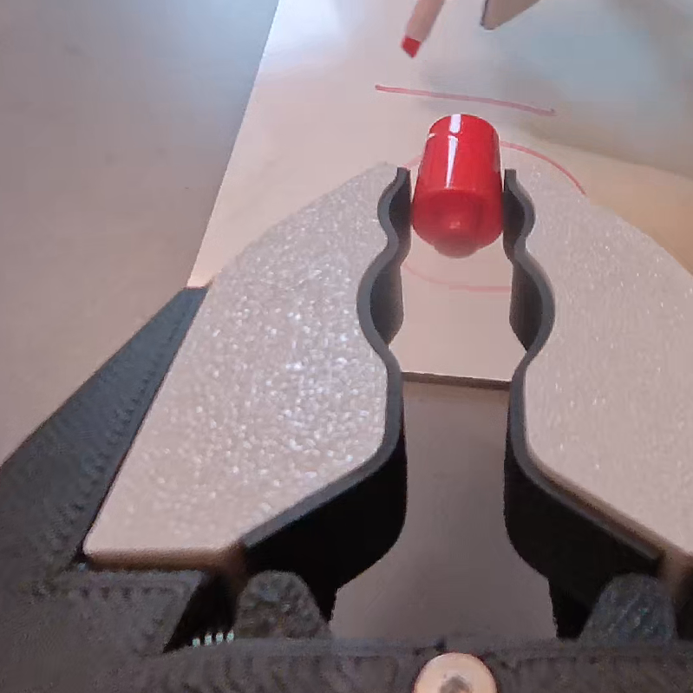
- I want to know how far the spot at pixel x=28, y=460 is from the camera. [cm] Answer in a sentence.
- The spot at pixel x=28, y=460 sits 8.1cm from the camera.
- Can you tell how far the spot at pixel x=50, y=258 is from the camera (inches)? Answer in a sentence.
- From where the picture was taken, the spot at pixel x=50, y=258 is about 8.7in away.
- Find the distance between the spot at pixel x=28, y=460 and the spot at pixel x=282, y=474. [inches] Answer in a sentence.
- From the spot at pixel x=28, y=460 to the spot at pixel x=282, y=474 it is 1.0in.
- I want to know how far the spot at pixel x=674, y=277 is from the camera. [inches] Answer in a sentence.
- The estimated depth of the spot at pixel x=674, y=277 from the camera is 3.6in.
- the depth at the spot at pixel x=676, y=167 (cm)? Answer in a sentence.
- The range from the camera to the spot at pixel x=676, y=167 is 23.0cm.
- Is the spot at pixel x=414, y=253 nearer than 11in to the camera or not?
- Yes
